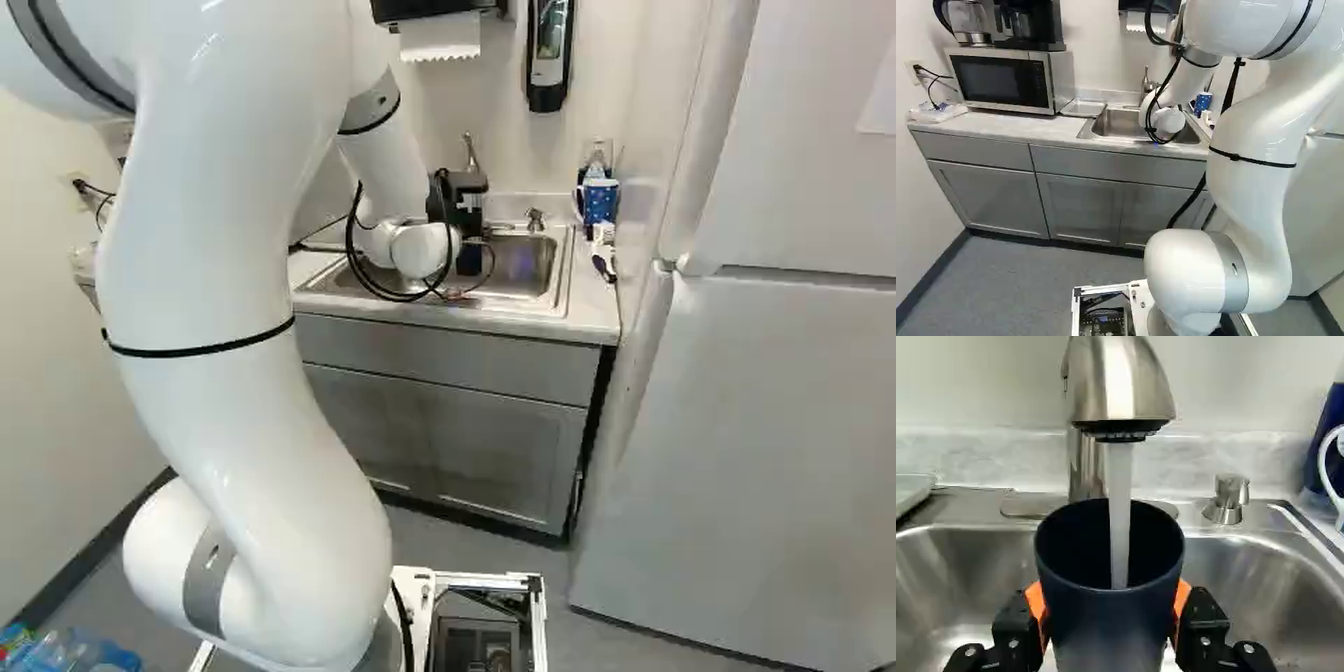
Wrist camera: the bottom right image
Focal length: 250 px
How far is the soap pump at (1225, 499) from where the picture was taken (inches)? Round it. Return JSON.
Answer:
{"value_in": 14}
Is the faucet at (1120, 374) nearer the camera than the spot at pixel (986, 353) is? Return JSON.
Answer:
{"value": true}
Estimate how far from the lens the spot at pixel (1196, 358) is. Use inches. Round it. Return JSON.
Answer:
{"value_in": 15}
Depth-wise, which is further back, the spot at pixel (1179, 507) or the spot at pixel (1056, 523)? Return JSON.
Answer:
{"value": "spot at pixel (1179, 507)"}
